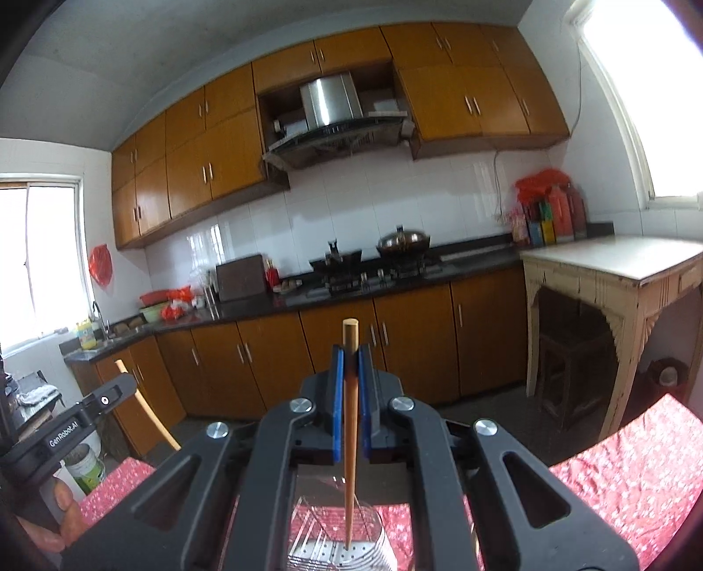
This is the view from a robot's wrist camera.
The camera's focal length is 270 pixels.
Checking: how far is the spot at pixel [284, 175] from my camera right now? It's roughly 5.7ft from the lens.
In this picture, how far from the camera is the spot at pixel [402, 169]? It's about 5.5ft away.
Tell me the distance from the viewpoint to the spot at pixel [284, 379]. I'd estimate 4.6ft.
